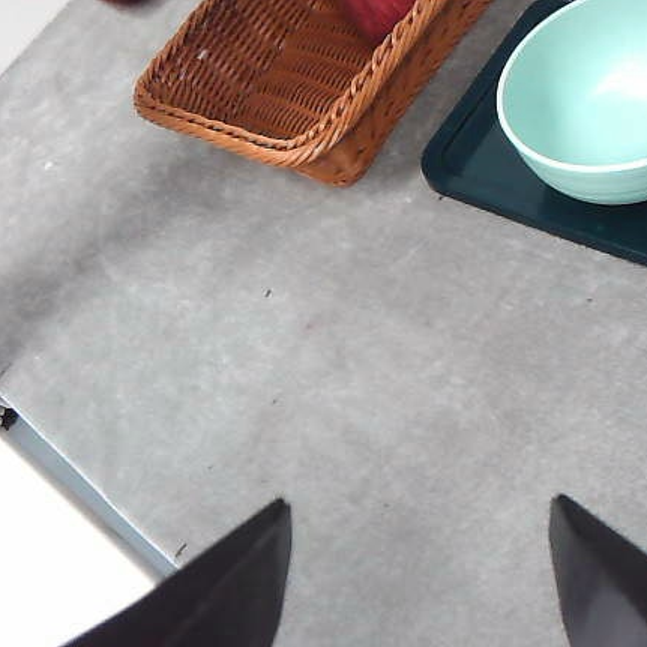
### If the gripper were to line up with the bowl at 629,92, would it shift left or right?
right

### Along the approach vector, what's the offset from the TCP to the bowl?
295 mm

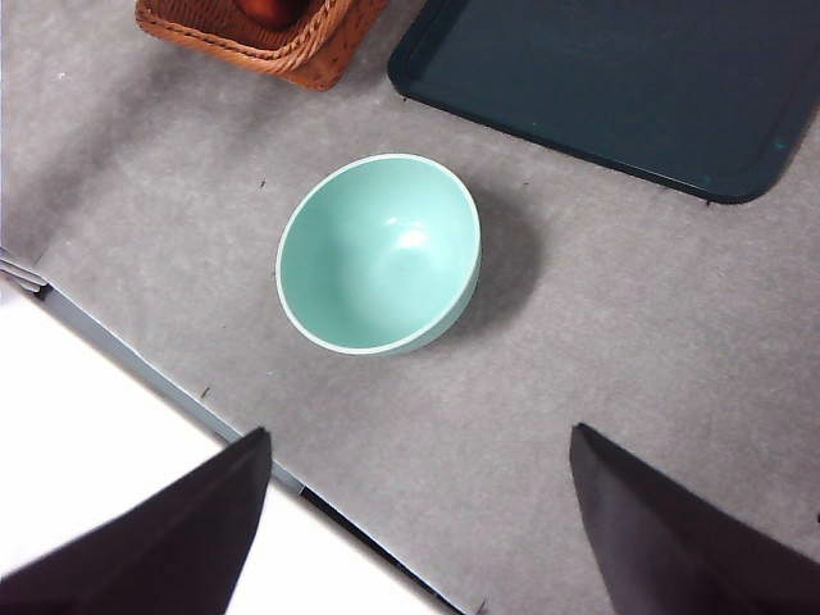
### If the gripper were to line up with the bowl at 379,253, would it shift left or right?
left

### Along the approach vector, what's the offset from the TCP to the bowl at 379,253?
250 mm

